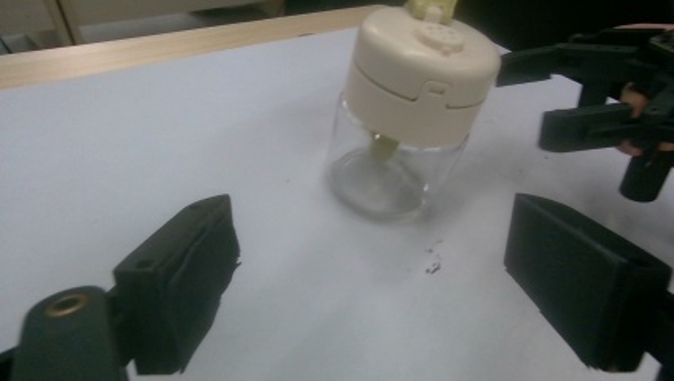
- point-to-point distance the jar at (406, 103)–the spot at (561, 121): 0.08 m
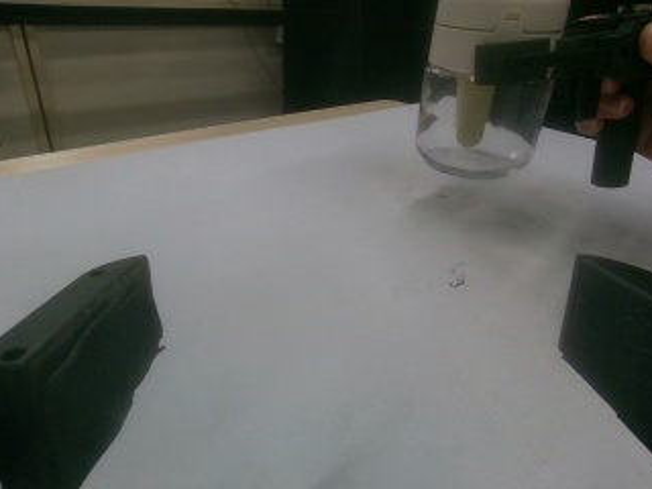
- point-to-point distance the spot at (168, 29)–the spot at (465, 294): 1.54 m
